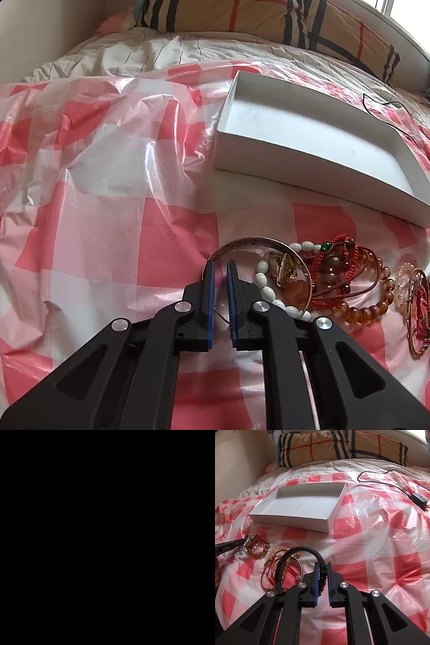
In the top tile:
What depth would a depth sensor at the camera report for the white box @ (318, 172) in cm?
roughly 14.3 cm
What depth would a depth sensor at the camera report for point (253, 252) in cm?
roughly 13.1 cm
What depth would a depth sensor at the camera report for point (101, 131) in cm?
roughly 13.0 cm
